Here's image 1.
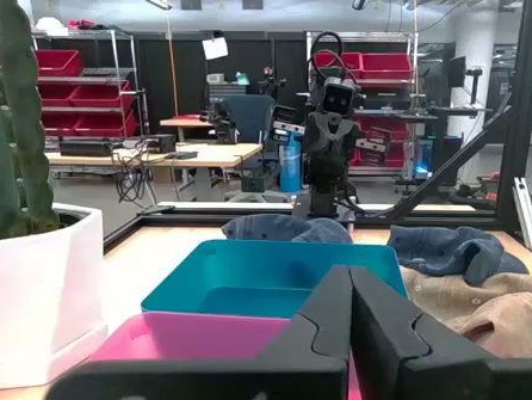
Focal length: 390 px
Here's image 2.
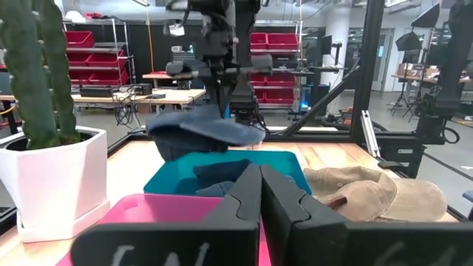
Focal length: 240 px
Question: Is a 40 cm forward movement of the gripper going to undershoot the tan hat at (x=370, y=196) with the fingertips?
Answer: No.

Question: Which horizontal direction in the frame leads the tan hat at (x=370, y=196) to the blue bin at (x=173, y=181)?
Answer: left

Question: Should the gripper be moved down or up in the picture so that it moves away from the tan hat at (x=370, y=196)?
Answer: up

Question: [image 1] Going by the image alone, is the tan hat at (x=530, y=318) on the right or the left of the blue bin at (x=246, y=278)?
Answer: right

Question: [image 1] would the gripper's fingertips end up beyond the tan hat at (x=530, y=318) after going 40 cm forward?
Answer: Yes.

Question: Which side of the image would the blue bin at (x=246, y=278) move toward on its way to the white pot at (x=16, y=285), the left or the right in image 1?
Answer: left

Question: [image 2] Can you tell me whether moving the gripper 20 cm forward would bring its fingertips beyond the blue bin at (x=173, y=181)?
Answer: No.

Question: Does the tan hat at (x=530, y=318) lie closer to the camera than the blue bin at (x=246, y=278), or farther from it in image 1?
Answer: closer

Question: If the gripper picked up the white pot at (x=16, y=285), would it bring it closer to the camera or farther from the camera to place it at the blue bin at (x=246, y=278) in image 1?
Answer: farther

